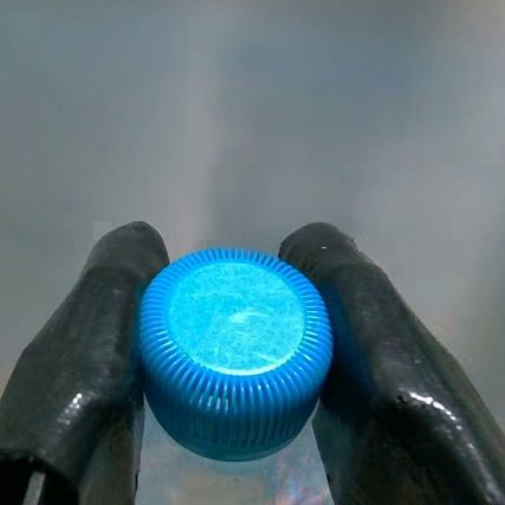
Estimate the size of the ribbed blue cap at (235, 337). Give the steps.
True span ~ 3.1 cm
Edges: (235, 250), (235, 459)
Span in the image = 459 - 250 = 209 px
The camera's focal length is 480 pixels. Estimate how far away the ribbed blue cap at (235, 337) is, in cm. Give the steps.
Distance from the camera = focal length * true span / span in the image = 480 * 3.1 / 209 = 7.1 cm
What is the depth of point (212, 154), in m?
0.185
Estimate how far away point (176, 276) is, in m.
0.074
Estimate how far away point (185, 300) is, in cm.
7.0
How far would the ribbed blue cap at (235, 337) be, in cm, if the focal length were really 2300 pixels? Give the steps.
Distance from the camera = focal length * true span / span in the image = 2300 * 3.1 / 209 = 34.1 cm
